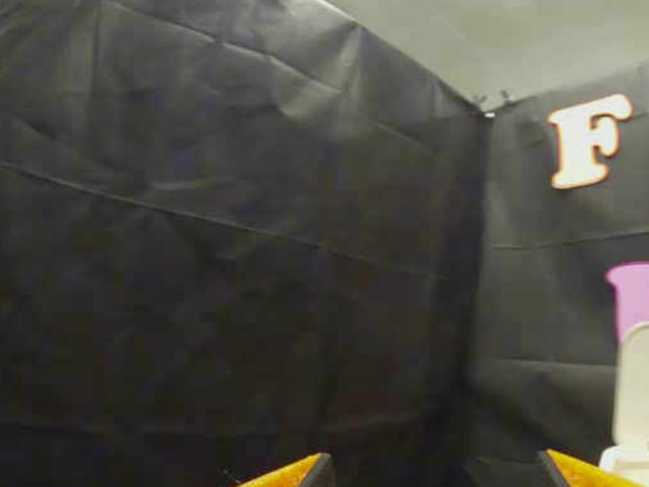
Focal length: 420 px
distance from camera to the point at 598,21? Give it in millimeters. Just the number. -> 1666
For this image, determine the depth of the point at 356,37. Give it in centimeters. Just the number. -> 90.4
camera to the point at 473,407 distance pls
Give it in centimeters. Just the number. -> 103.1
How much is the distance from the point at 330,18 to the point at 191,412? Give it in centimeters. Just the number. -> 97.0
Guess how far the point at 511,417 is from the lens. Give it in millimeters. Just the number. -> 922
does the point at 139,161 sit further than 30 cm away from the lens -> Yes
